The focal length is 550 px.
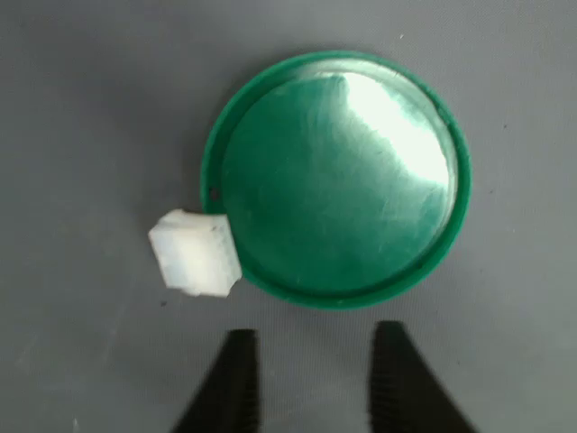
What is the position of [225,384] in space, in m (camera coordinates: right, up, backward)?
(-0.011, -0.030, -0.097)

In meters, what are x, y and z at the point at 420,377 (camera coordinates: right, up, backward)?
(0.023, -0.028, -0.096)

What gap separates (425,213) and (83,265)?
0.403 ft

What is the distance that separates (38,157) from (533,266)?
0.175 meters

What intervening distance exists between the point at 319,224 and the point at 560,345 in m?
0.103

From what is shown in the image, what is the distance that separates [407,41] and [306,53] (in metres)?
0.031

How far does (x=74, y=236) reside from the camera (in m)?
0.195

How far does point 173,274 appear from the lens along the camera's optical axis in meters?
0.188

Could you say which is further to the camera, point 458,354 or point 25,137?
point 458,354

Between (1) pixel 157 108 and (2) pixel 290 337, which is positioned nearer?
(1) pixel 157 108

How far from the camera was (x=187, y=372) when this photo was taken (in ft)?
0.701

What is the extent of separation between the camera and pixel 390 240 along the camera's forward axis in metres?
0.189

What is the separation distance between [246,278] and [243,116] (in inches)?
2.23

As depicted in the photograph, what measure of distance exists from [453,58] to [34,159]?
0.461 feet

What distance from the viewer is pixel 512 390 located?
21.3cm

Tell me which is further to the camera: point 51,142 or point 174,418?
point 174,418

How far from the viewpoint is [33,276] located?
7.91 inches

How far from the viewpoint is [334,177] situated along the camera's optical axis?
18.2cm

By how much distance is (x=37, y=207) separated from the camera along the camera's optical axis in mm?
192

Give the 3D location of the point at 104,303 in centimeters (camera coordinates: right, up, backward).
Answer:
(-6.8, -3.2, -20.4)

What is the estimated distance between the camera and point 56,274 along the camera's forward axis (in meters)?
0.200
